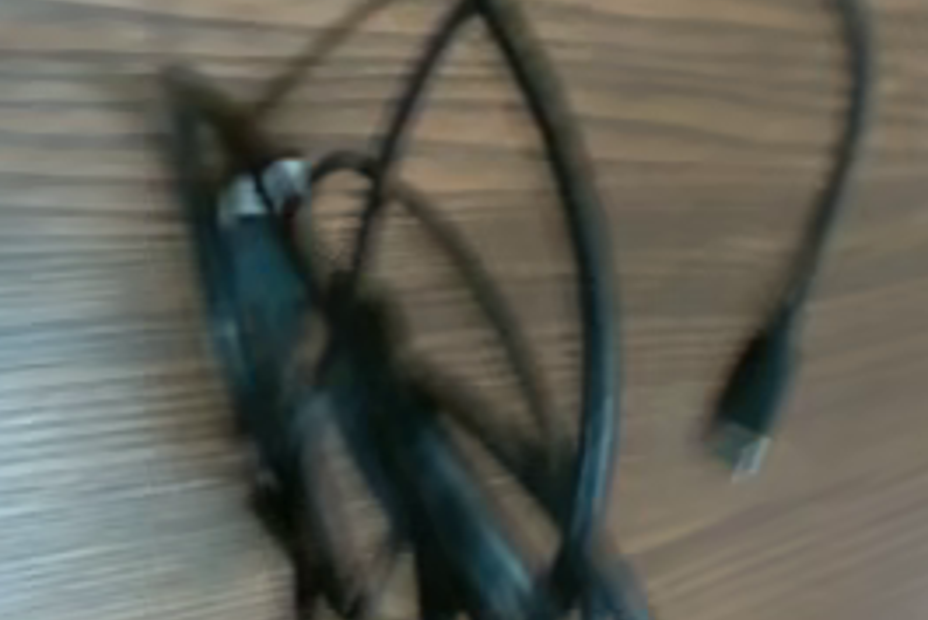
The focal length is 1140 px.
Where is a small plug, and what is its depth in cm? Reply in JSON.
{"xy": [754, 397], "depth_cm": 33.3}
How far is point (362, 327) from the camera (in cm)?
24.6
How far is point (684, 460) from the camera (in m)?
0.333
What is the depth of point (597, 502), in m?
0.317
